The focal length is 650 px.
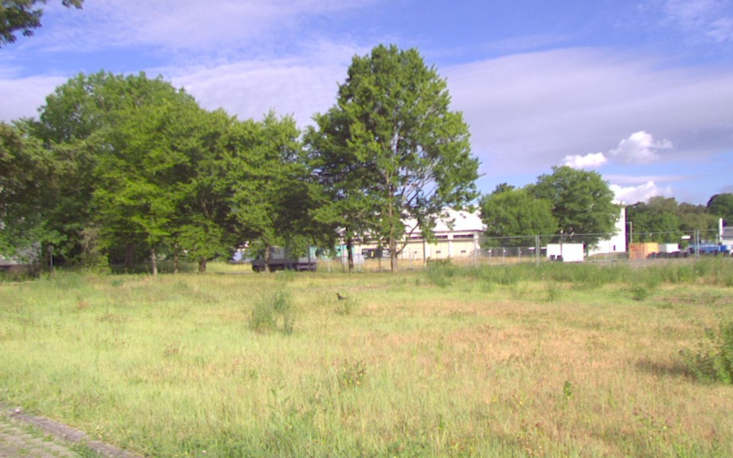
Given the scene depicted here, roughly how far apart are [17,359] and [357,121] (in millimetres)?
25265

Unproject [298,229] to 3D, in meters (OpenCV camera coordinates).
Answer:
(-3.92, 0.01, 37.50)

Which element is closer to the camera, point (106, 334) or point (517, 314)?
point (106, 334)

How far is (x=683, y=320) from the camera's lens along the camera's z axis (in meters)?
12.5

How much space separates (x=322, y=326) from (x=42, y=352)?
209 inches

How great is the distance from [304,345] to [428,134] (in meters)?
22.2

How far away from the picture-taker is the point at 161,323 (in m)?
14.2

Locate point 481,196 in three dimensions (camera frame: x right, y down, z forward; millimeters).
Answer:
(5487, -1523, 31328)

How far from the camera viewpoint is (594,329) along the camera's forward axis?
38.4 feet

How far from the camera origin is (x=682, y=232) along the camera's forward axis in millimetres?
27108

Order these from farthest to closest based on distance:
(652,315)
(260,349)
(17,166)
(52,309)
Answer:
(17,166)
(52,309)
(652,315)
(260,349)

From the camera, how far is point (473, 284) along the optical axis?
2323cm

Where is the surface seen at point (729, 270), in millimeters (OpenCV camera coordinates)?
(12788, 1441, 23147)

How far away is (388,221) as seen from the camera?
30603 millimetres

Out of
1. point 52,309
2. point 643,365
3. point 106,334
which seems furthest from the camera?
point 52,309

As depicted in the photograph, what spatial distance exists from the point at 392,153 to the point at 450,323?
64.7 feet

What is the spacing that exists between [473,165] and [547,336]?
21.3 metres

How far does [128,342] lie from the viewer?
1052cm

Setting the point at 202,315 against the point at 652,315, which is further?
the point at 202,315

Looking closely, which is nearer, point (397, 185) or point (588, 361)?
point (588, 361)

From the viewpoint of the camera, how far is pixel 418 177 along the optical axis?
3420cm

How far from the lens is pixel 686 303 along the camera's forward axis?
16037 mm

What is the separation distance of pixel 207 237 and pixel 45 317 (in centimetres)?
2525
